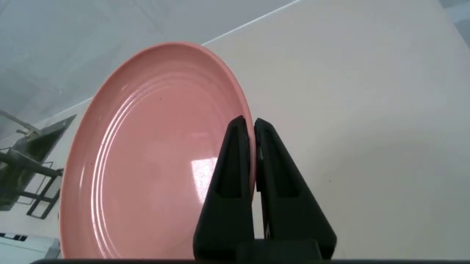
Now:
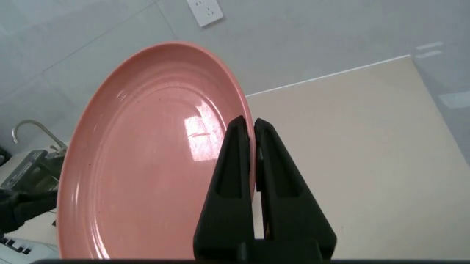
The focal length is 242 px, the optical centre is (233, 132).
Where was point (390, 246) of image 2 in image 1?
[385, 197]
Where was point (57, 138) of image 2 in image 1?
[23, 122]
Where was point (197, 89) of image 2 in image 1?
moved
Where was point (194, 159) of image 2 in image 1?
moved
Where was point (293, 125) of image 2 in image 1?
[265, 64]
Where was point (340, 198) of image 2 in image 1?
[322, 144]
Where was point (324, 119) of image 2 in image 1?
[300, 51]
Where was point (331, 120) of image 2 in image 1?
[309, 51]
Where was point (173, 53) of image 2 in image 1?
moved
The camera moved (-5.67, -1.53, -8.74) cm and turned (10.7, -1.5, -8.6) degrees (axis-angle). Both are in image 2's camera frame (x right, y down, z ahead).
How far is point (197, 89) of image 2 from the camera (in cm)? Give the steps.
In image 1: it moved, so can't triangulate
Depth ≈ 15.5 cm
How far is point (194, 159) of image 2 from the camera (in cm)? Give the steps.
In image 1: it moved, so can't triangulate
Depth ≈ 14.9 cm
